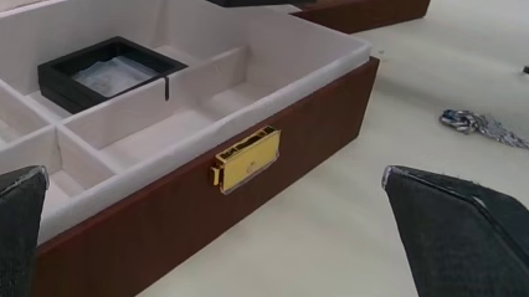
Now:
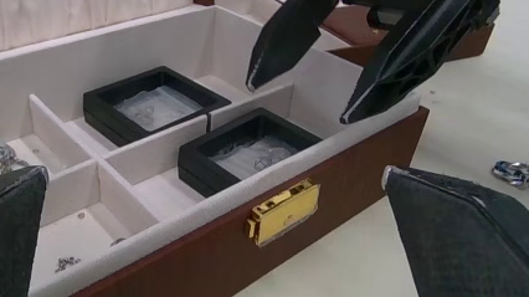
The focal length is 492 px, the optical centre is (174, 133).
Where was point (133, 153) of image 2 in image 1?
[93, 118]
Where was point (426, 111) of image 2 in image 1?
[376, 61]
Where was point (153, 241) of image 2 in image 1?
[119, 189]
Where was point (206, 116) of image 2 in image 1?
[164, 79]
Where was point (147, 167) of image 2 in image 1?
[108, 132]
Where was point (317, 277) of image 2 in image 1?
[283, 225]
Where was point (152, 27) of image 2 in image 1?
out of view
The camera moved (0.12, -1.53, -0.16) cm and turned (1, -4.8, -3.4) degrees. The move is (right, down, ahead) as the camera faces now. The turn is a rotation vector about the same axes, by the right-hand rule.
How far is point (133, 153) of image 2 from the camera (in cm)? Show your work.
In image 1: (93, 118)
Lens distortion: small
Corrected for the turn = (93, 118) rotated by (-1, 4.8, 3.4) degrees = (136, 123)
Disparity in y = 123 - 153 = -30 px
Pixels from centre = 123 - 133 = -10 px
Depth = (focal length * move down - pixels from centre * move ahead) / disparity = (492 * (-1.53) - (-10) * (-0.16)) / (-30) = (-752.76 - 1.6) / (-30) = -754.36 / (-30) = 25.1 cm
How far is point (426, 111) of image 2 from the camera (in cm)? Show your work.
In image 1: (376, 61)
Lens distortion: small
Corrected for the turn = (376, 61) rotated by (-1, 4.8, 3.4) degrees = (429, 81)
Disparity in y = 81 - 111 = -30 px
Pixels from centre = 81 - 133 = -52 px
Depth = (focal length * move down - pixels from centre * move ahead) / disparity = (492 * (-1.53) - (-52) * (-0.16)) / (-30) = (-752.76 - 8.32) / (-30) = -761.08 / (-30) = 25.4 cm
